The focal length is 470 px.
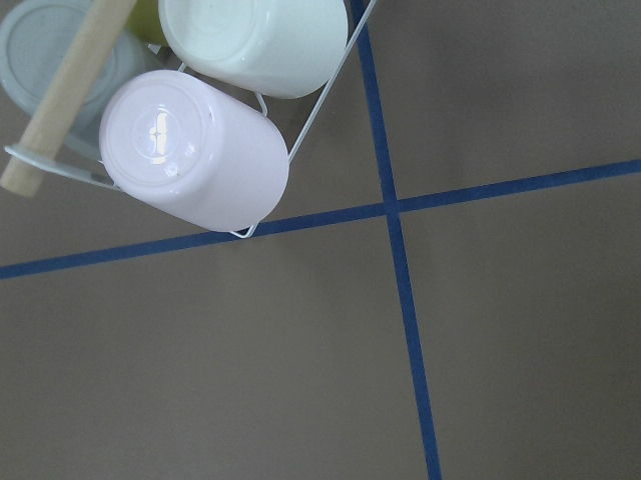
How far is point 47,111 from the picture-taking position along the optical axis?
0.606 feet

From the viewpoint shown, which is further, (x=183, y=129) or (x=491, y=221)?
(x=491, y=221)

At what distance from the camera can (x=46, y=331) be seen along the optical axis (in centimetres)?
36.3

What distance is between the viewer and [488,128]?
349 mm

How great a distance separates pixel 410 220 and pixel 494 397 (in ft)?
0.486

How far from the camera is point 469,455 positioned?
353 millimetres

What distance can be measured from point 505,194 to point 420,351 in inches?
5.29

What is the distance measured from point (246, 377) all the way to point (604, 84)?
1.141 ft

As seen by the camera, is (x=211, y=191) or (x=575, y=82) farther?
(x=575, y=82)

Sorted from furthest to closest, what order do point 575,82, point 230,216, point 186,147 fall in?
1. point 575,82
2. point 230,216
3. point 186,147

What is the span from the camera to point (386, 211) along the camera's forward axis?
0.353 m

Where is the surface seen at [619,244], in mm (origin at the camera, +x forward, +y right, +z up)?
(346, 222, -1)

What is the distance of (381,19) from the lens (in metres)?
0.351

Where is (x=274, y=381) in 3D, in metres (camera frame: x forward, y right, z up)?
(0.357, -0.035, -0.106)

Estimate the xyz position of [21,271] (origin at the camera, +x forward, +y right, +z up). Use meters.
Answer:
(0.363, -0.234, -0.023)

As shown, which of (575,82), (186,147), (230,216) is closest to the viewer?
(186,147)

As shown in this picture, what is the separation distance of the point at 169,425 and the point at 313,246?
0.178m

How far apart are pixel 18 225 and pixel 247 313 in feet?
0.632

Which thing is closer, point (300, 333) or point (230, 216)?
point (230, 216)

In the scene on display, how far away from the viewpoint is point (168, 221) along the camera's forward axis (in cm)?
35.8

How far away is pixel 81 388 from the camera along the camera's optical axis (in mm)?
363

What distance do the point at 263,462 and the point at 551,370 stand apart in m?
0.229

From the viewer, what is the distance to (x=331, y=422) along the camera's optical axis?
0.356 metres
